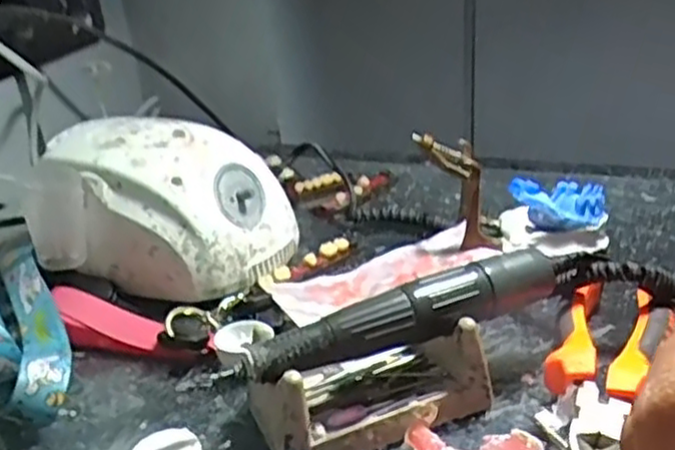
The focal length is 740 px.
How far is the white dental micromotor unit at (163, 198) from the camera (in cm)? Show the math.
Opposite edges: (25, 193), (300, 233)
Actual span: about 16.7 cm
Apparent span = sqrt((300 - 25)^2 + (233 - 193)^2) = 278 px
Depth = focal length * actual span / apparent span = 740 * 16.7 / 278 = 44.5 cm
